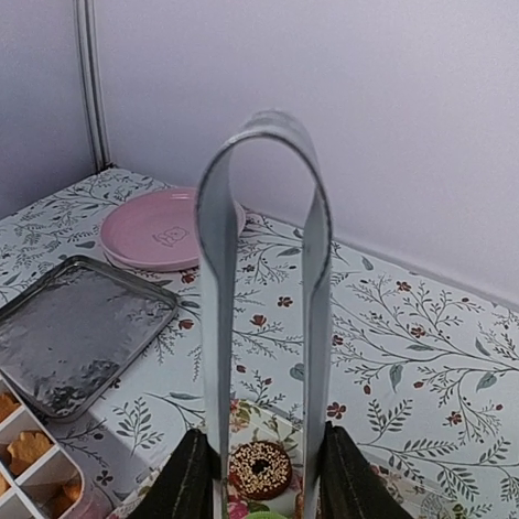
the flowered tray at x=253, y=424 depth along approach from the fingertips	5.1 inches
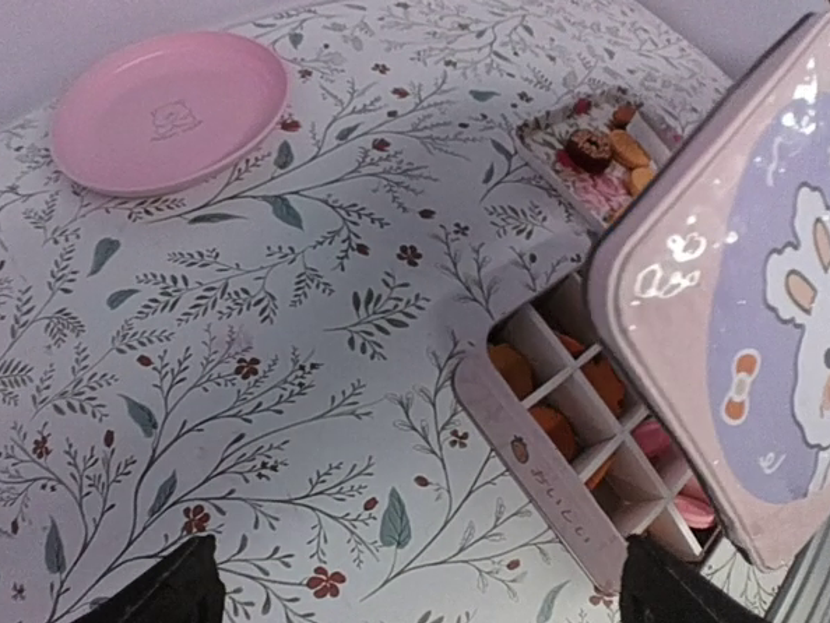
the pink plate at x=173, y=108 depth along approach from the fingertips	12.1 inches
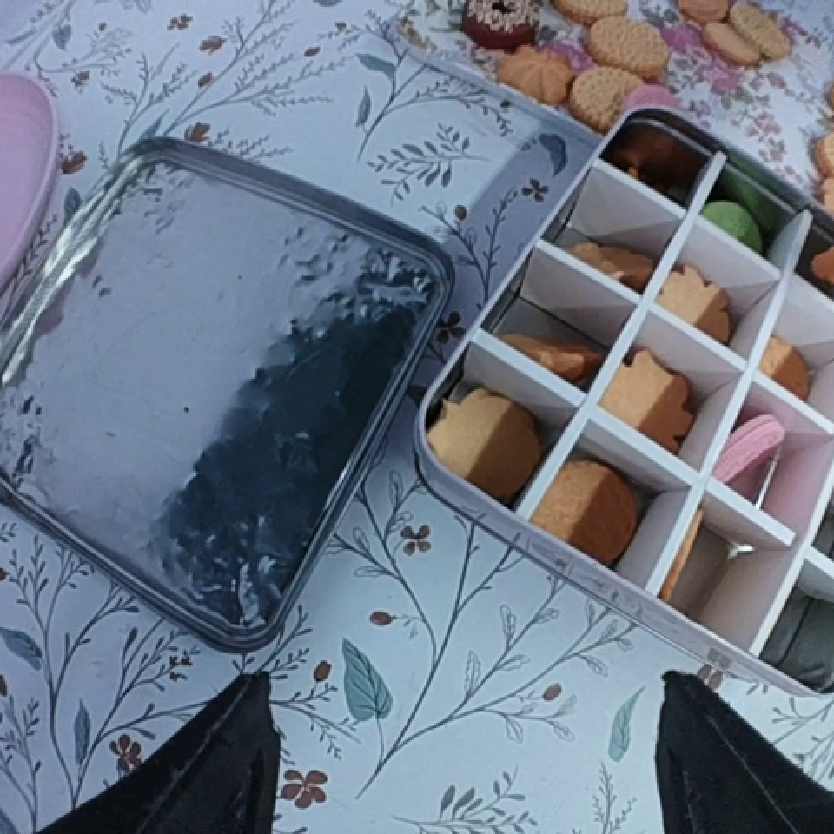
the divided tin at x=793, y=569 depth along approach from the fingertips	2.8 inches
